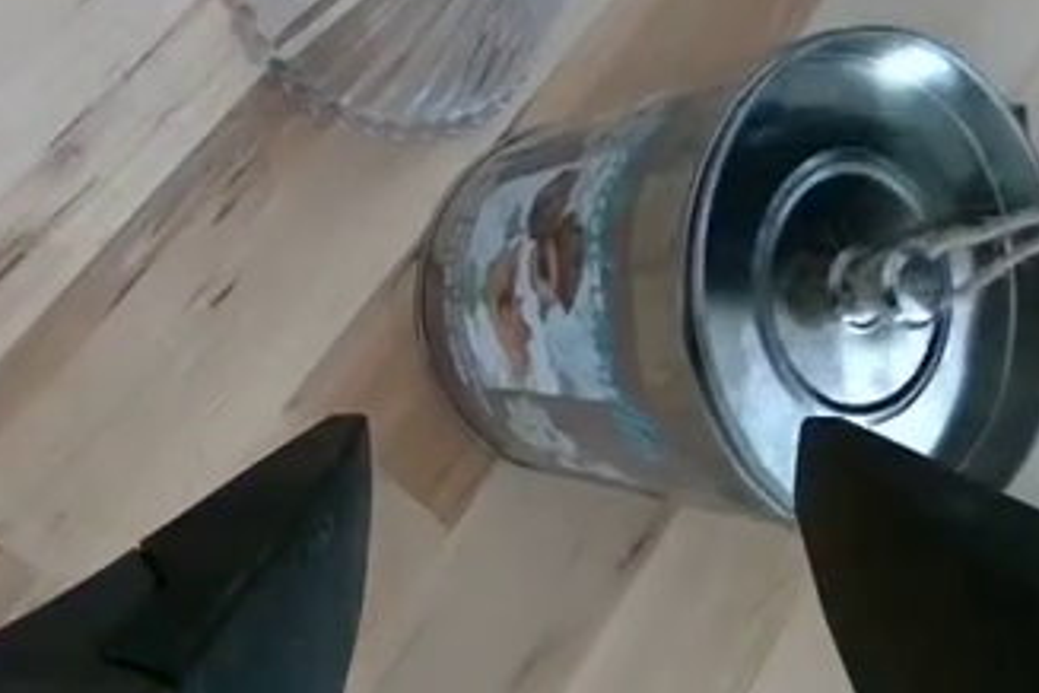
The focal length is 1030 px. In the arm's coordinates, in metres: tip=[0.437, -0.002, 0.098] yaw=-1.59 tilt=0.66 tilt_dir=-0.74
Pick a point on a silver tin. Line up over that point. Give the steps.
Silver tin: pixel (637, 360)
Where the gripper would land: (311, 429)
Error right in the picture ≈ 0.023 m
Error up in the picture ≈ 0.011 m
Picture right, in the arm's axes = (cos(yaw), sin(yaw)) = (cos(-1.59), sin(-1.59)) = (-0.019, -1.000)
Picture up, in the arm's axes = (-sin(yaw), cos(yaw)) = (1.000, -0.019)
Move = error right · picture right + error up · picture up = 0.023 · (-0.019, -1.000) + 0.011 · (1.000, -0.019) = (0.011, -0.023) m
New position = tip + move = (0.437, -0.002) + (0.011, -0.023) = (0.448, -0.025) m
Length of the move = √(0.011² + (-0.023)²) = 0.025 m
Lined up before the move (within 0.02 m)? 0.025 ≥ 0.02, so no
